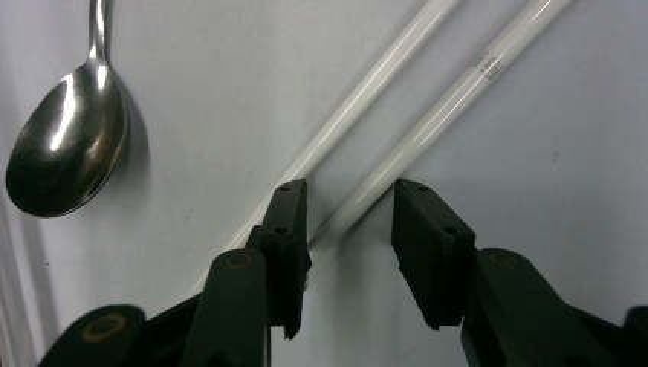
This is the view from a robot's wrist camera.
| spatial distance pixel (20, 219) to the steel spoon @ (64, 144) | 5 cm |
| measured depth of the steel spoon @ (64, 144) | 10 cm |
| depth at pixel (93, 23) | 11 cm |
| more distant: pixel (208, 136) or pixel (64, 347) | pixel (208, 136) |
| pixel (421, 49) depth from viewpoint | 10 cm |
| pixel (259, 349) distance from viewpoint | 5 cm |
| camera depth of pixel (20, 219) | 13 cm |
